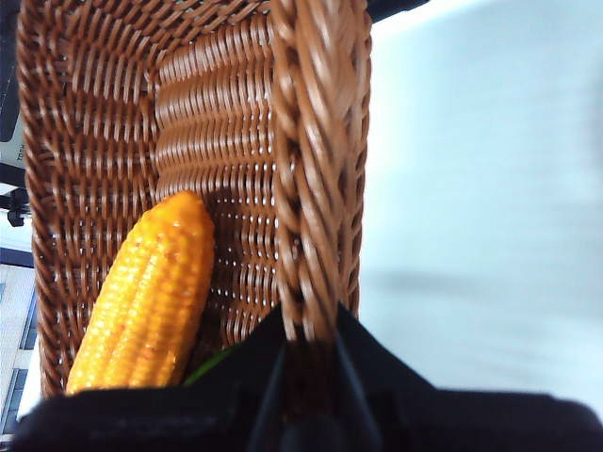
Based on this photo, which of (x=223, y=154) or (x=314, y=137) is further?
(x=223, y=154)

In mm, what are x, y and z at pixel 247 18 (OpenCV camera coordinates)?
(-28, -94, 194)

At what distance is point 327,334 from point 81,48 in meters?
0.21

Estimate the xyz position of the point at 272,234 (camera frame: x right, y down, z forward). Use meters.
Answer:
(-0.016, 0.004, 0.182)

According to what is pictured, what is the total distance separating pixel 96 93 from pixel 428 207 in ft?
0.80

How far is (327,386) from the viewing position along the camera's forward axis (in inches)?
4.17

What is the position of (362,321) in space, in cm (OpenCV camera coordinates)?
(4.5, 8.1, 35.6)

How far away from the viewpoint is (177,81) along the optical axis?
22.9 cm

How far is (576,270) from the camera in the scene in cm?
26.1

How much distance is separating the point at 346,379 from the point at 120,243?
18.4 cm

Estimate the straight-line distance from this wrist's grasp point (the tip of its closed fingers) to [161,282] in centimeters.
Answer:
7.7

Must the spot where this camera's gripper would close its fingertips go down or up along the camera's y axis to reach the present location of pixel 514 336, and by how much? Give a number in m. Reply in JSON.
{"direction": "down", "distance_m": 0.043}

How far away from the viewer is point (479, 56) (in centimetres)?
34.5

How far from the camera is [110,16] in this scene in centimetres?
21.9

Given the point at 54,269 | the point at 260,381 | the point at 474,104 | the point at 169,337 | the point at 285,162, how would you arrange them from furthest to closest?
the point at 474,104 → the point at 54,269 → the point at 169,337 → the point at 285,162 → the point at 260,381

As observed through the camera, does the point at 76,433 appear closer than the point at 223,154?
Yes

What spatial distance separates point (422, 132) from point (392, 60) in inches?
3.61

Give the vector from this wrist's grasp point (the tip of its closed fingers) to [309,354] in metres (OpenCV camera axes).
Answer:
(-0.001, 0.002, -0.020)

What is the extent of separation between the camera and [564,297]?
0.858ft

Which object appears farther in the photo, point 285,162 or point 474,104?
point 474,104

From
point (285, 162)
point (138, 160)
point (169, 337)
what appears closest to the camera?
point (285, 162)

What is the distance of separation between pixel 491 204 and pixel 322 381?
244 mm

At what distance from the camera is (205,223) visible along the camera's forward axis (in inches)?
7.34

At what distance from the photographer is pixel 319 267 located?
0.10m

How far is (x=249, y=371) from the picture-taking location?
3.35 inches

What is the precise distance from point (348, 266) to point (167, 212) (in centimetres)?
9.3

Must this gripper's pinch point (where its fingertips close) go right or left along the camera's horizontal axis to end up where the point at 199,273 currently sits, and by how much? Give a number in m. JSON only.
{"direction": "left", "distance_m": 0.047}
